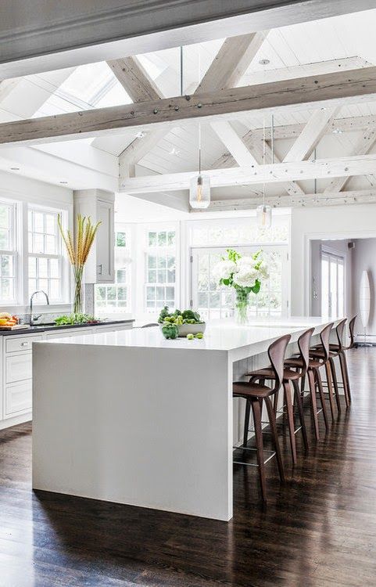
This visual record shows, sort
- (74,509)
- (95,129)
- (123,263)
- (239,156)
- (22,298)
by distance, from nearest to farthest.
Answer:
1. (74,509)
2. (95,129)
3. (22,298)
4. (239,156)
5. (123,263)

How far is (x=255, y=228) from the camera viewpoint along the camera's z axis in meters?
10.1

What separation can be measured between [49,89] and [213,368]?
12.9ft

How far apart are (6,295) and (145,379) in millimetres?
3648

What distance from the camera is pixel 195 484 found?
3.10 meters

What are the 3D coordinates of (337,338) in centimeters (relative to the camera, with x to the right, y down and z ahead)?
(170, 51, 649)

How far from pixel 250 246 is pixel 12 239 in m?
4.75

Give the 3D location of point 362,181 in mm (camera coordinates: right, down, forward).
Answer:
(2770, -1770, 9086)

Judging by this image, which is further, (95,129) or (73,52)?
(95,129)

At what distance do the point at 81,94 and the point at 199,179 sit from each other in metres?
2.50

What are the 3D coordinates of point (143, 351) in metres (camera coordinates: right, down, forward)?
(-0.25, 0.33, 3.27)

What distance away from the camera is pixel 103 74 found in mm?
6234

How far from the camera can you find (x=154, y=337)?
3.83m

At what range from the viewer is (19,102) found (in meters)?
5.62

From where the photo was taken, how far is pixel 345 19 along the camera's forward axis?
548 centimetres

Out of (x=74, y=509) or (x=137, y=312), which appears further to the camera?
(x=137, y=312)

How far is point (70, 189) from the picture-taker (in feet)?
23.8

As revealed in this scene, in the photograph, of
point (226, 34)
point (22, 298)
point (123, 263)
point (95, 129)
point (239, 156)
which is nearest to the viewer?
point (226, 34)

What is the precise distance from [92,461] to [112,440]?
0.19m

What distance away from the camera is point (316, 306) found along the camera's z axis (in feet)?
34.3

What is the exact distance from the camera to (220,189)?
9.84m

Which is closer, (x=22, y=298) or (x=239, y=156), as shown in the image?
(x=22, y=298)

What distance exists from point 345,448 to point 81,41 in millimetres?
3390
